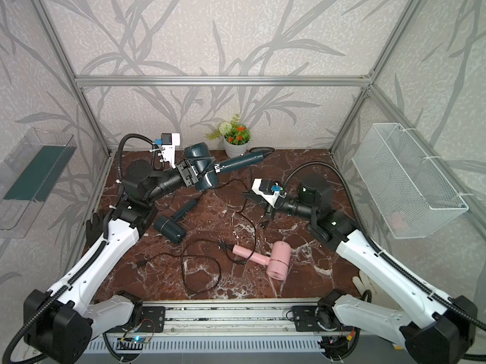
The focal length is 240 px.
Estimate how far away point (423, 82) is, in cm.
75.8
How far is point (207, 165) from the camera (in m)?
0.604
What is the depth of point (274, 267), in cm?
80.1
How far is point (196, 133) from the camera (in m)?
1.198
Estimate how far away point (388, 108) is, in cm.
85.9
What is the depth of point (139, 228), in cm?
53.3
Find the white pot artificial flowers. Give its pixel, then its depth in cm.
(236, 137), 107.7 cm
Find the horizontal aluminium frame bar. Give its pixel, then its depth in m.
(359, 80), 0.951 m
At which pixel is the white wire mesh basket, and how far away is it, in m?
(412, 196), 0.646 m
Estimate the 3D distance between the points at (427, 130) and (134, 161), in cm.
88.3
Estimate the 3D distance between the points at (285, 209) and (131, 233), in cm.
37.4
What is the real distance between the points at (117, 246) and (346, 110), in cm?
111.1
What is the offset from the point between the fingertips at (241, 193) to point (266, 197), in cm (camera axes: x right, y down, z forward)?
4.9, 0.0, -9.9
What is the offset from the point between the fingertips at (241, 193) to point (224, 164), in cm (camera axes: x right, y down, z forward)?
-5.2, -8.4, -5.3
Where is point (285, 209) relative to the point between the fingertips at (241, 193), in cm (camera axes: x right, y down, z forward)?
10.2, 3.2, -7.5
